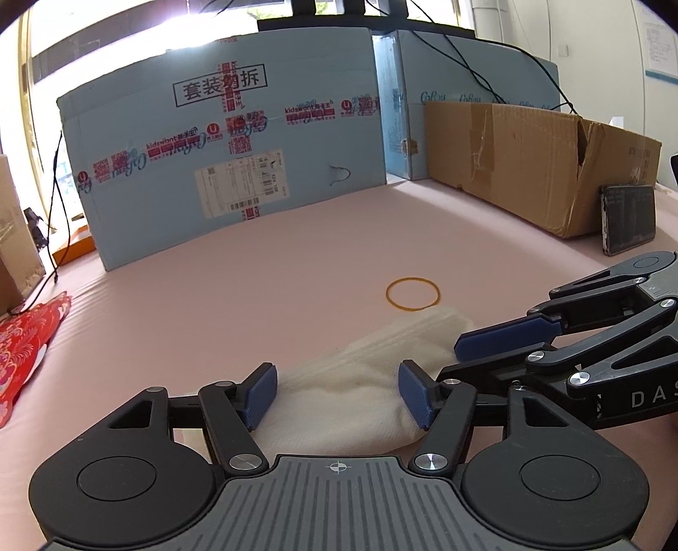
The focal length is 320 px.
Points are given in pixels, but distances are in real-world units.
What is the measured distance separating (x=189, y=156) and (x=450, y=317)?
380mm

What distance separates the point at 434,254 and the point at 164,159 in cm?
35.9

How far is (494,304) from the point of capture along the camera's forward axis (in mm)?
218

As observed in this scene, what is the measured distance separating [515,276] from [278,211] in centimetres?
33.8

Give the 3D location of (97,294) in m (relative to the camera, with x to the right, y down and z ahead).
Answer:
(-0.307, 0.001, 0.314)

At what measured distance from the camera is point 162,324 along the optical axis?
0.806 feet

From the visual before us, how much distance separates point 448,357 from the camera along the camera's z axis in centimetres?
16.0

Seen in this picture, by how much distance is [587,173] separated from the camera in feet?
0.737

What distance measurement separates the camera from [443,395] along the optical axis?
0.342ft

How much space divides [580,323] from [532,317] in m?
0.029

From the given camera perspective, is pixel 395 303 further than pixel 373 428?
Yes

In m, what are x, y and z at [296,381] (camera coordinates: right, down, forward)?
(-0.022, 0.043, 0.152)

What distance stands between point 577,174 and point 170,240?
1.668 feet

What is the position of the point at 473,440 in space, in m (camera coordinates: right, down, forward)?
(0.063, 0.070, 0.129)

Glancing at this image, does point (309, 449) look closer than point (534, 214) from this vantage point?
Yes

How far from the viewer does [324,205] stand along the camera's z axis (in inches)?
17.58

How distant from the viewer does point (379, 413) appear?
12.8 centimetres

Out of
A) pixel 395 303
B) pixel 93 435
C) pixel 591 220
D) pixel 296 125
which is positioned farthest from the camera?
pixel 296 125

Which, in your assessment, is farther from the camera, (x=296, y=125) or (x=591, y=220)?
(x=296, y=125)

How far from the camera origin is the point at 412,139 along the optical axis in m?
0.484

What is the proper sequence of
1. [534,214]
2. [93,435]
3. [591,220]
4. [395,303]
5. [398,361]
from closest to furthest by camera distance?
[93,435], [398,361], [395,303], [591,220], [534,214]

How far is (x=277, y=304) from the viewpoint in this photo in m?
0.252

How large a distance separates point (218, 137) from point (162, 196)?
0.362 ft
